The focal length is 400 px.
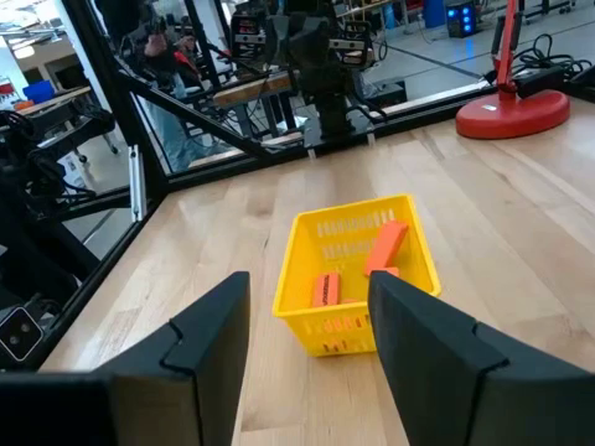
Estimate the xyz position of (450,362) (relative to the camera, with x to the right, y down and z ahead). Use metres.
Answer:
(0.026, 0.023, 0.069)

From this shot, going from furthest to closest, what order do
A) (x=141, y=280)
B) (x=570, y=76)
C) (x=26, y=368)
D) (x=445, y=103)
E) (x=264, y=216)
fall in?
(x=445, y=103)
(x=570, y=76)
(x=264, y=216)
(x=141, y=280)
(x=26, y=368)

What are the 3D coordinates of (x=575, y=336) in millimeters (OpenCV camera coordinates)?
(180, 74, 270)

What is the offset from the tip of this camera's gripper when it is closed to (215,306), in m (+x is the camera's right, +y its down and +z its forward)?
(-0.021, -0.001, -0.030)

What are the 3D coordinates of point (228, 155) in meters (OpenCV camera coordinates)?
(-0.143, -0.139, 0.824)

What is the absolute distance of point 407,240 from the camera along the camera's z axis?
1.228 feet

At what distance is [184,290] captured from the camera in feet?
1.47

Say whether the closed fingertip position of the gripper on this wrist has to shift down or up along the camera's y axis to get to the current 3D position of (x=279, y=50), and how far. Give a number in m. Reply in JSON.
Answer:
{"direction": "up", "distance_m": 0.244}

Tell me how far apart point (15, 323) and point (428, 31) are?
7048mm

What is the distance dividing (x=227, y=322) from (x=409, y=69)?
5.48m

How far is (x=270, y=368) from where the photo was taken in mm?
313

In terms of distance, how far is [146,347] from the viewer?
63 mm

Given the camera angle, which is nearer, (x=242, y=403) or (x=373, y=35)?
(x=242, y=403)

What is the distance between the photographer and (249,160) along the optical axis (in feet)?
2.47

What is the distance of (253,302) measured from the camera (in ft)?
1.29

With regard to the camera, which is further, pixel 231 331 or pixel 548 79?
pixel 548 79

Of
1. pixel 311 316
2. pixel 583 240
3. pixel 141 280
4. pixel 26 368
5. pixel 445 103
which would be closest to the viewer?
pixel 311 316

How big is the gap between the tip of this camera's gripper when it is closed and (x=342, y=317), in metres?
0.17

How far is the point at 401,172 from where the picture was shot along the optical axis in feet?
1.87

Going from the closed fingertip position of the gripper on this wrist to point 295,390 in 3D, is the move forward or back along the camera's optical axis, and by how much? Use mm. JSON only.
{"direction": "forward", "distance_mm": 178}

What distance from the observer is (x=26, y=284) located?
991mm

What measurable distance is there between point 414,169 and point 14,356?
521mm

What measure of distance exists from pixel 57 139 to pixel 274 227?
561 mm

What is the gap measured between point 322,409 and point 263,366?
0.07 meters

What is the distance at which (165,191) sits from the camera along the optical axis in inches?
30.54

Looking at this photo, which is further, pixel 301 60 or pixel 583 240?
pixel 301 60
